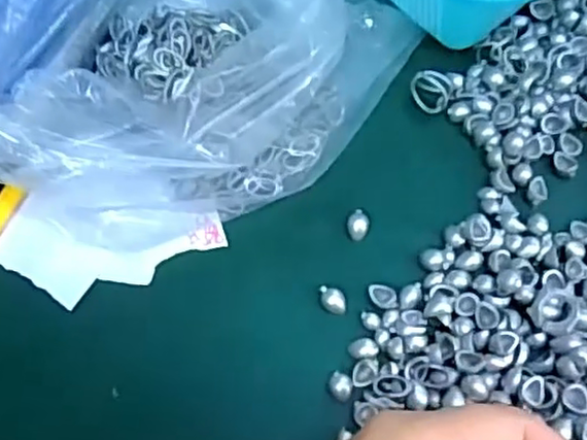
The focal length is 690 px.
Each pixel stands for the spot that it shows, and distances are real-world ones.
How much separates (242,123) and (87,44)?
0.276 ft

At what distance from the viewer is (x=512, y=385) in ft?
0.92

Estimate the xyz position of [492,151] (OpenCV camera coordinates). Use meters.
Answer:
(0.093, -0.031, 0.328)

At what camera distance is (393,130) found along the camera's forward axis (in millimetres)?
345

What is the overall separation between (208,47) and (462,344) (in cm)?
17.5

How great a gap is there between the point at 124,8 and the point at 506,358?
25.0 centimetres

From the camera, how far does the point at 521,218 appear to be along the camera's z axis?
31.8cm

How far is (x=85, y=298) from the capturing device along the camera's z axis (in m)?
0.31

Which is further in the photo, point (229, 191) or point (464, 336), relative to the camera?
point (229, 191)

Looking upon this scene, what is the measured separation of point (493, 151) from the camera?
1.077ft

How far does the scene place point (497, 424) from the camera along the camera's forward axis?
0.20m

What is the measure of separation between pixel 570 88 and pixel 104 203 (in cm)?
22.6

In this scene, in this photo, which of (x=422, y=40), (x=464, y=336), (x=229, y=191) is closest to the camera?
(x=464, y=336)

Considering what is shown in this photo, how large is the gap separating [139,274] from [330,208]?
0.09 metres

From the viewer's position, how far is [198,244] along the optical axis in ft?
1.04

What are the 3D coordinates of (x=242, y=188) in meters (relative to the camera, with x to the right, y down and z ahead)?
(-0.024, -0.014, 0.324)

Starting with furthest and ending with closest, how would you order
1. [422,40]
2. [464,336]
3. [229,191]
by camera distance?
[422,40], [229,191], [464,336]

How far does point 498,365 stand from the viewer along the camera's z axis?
0.928ft

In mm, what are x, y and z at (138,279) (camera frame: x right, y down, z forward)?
(-70, 28, 311)

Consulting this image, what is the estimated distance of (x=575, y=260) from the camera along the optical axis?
303 millimetres

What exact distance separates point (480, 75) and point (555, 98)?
0.122ft
